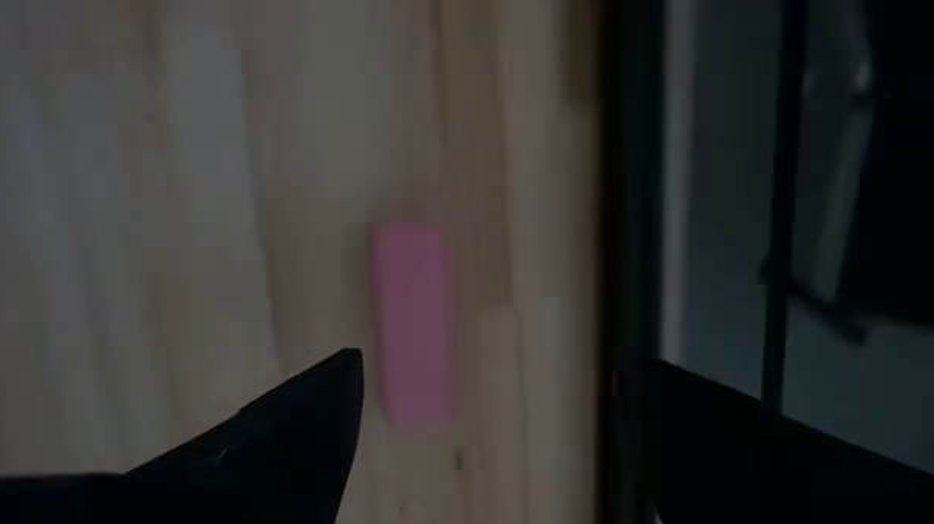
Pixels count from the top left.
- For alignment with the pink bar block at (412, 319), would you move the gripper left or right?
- I'd say left.
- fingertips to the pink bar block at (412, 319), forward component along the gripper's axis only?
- 0.062 m more.
